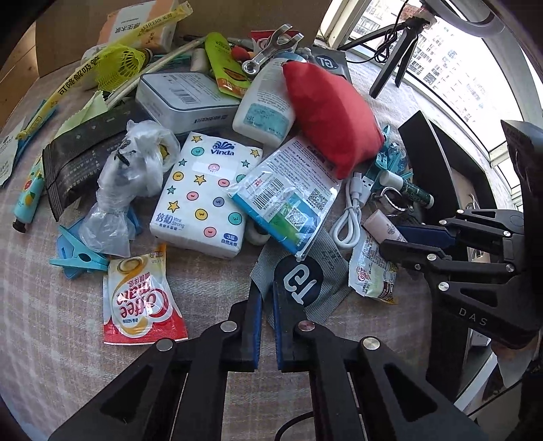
Q: Say whether the grey woven pouch at pixel (326, 271) is located less than 3.6 inches from the camera that shot this.
A: no
Q: So which is further, the point at (119, 307) or the point at (207, 75)?
A: the point at (207, 75)
Q: Who's farther from the camera here, the point at (301, 347) or the point at (203, 328)?
A: the point at (203, 328)
Q: Which of the point at (156, 360) and the point at (140, 176) is the camera farther from?
A: the point at (140, 176)
Q: From where this photo was taken, how far away is the point at (281, 262)?
A: approximately 5.2 inches
Q: What's the length of the vector from the grey woven pouch at pixel (326, 271) to the point at (119, 307)?
A: approximately 5.5 inches
Q: How far are the point at (207, 75) and the point at (156, 360) from each other?
A: approximately 8.6 inches
